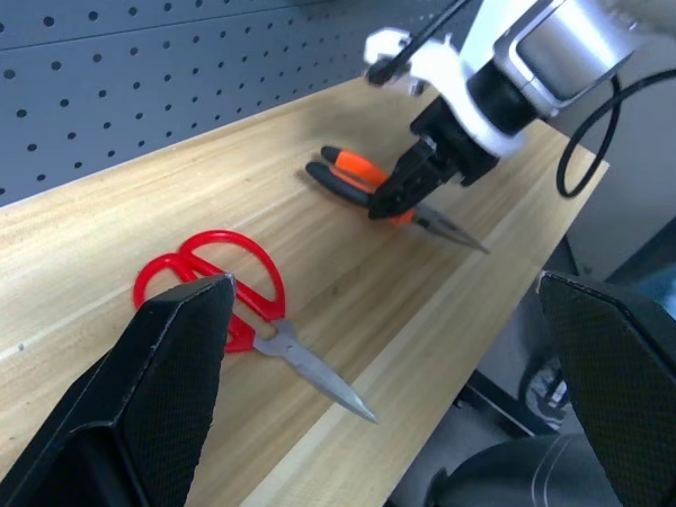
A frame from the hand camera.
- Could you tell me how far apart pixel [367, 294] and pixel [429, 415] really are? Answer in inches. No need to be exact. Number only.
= 4
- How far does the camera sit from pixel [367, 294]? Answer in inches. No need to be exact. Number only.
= 13
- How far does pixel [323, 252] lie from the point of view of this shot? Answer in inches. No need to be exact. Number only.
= 13
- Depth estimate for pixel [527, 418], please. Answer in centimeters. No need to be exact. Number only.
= 85
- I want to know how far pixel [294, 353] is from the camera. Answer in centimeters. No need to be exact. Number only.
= 27
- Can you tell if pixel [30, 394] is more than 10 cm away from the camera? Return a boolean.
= true
